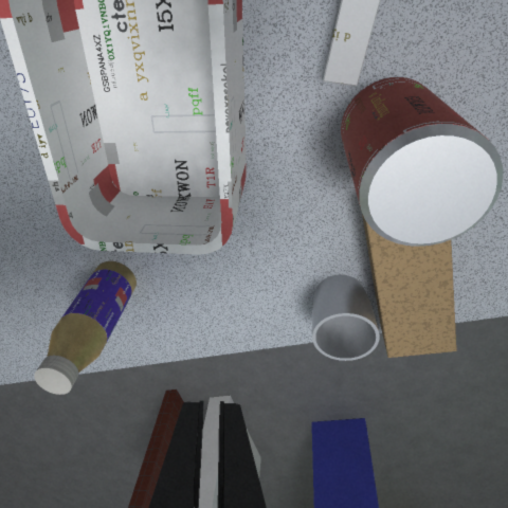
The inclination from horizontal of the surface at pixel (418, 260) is 0 deg.
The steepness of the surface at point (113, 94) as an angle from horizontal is 0 deg.
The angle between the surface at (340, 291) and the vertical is 4 deg.
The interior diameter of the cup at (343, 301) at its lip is 2 inches.
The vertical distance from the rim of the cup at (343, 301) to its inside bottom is 2 inches.
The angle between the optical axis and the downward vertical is 33 deg.
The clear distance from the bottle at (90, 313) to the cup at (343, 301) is 7 inches.
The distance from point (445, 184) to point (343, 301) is 6 inches.
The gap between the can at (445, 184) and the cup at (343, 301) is 4 inches.
